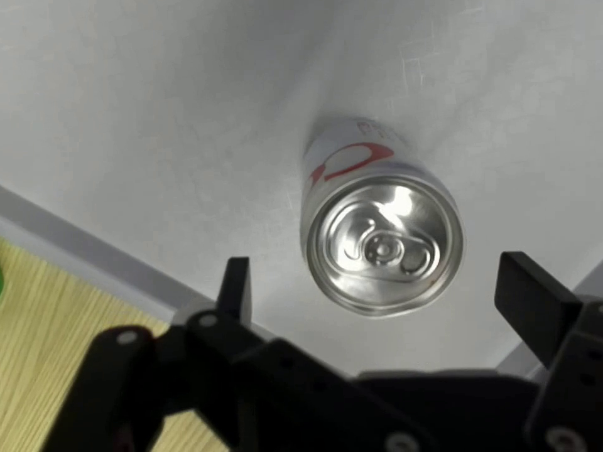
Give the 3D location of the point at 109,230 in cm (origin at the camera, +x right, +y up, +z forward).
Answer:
(-11.3, -0.2, 26.7)

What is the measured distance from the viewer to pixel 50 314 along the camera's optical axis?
29.2 cm

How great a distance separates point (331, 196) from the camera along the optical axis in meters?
0.152

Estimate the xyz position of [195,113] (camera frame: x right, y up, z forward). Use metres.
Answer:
(-0.056, 0.060, 0.241)

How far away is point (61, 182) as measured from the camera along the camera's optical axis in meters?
0.256

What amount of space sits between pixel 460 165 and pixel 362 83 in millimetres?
70

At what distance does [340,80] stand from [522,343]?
7.88 inches

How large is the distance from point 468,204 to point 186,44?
17.4 centimetres

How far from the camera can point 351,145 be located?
7.33 inches

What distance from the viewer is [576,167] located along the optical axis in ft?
0.827

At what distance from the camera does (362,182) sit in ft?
0.492

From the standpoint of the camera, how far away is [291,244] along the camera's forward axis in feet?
0.887

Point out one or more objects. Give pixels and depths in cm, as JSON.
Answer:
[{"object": "grey tray", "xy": [133, 125], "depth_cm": 24.4}, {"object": "silver soda can", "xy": [384, 251], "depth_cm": 15.7}]

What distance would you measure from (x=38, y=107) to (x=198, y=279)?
0.425ft

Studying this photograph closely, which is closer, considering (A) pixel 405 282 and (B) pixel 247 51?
(A) pixel 405 282

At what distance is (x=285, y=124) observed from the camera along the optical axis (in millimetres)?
243

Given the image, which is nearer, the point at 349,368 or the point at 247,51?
the point at 247,51

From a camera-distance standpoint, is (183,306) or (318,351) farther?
(318,351)
